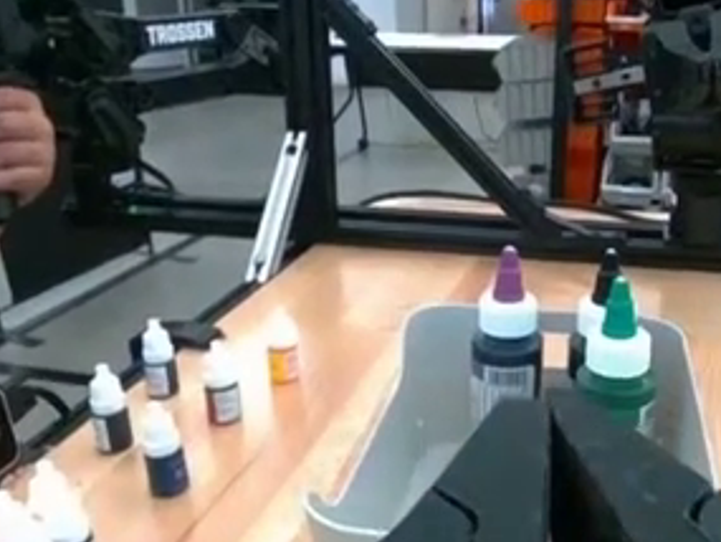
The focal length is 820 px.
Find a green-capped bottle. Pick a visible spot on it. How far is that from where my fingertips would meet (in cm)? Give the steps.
Where the fingertips would meet: at (544, 417), depth: about 10.9 cm
Green-capped bottle: at (616, 378), depth: about 34.3 cm
Ahead = object depth - fingertip depth = 34.3 - 10.9 = 23.4 cm
Right of the fingertips: about 5.3 cm
Down from the fingertips: about 2.4 cm
Distance = sqrt(ahead^2 + right^2 + down^2) = sqrt(23.4^2 + 5.3^2 + 2.4^2) = 24.1 cm
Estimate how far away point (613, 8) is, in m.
2.340
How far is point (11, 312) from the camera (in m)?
2.706
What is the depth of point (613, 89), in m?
0.590
